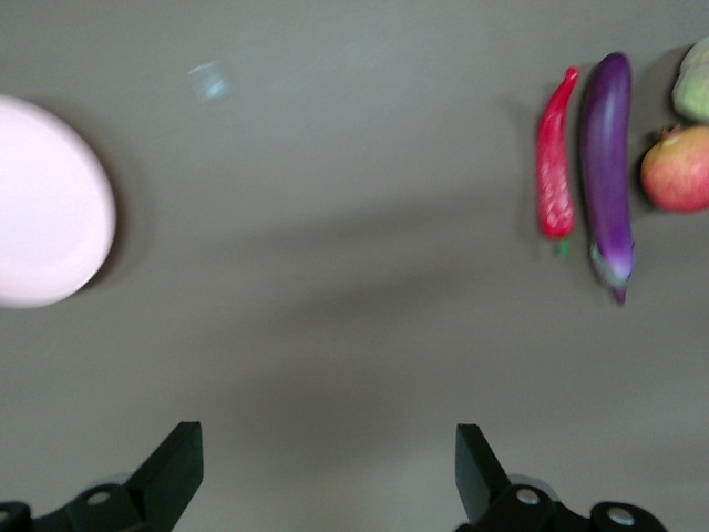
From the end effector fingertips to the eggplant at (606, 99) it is 39.5 cm.
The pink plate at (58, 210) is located 41.9 cm from the end effector's fingertips.
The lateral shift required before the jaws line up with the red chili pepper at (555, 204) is 20.8 cm to the right.
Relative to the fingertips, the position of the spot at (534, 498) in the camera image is lower.
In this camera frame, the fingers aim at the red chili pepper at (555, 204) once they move up.
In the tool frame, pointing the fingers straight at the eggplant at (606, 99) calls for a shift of 23.8 cm to the right and 19.9 cm up.
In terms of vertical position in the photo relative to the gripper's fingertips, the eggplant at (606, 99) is further up.
